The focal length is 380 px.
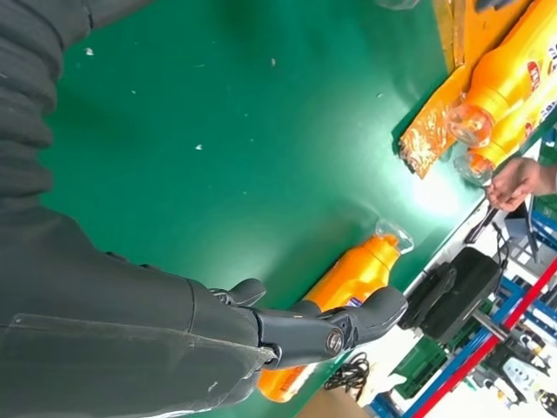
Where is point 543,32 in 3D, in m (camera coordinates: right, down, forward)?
(0.296, -0.197, 0.394)

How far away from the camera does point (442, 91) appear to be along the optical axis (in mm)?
430

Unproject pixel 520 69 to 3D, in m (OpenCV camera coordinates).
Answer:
(0.272, -0.158, 0.400)

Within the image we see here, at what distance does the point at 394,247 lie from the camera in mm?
504

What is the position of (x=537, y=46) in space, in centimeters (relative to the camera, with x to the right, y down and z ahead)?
(29.1, -18.3, 39.7)

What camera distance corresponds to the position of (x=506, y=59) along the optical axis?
0.402 m

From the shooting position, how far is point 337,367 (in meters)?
0.781

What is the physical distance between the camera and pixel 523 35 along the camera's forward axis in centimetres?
40.1

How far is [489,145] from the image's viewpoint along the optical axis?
504 millimetres

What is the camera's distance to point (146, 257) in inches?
12.83

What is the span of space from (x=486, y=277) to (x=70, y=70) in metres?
0.922

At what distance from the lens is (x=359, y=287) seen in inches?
19.22

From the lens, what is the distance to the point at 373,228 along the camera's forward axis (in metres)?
0.541
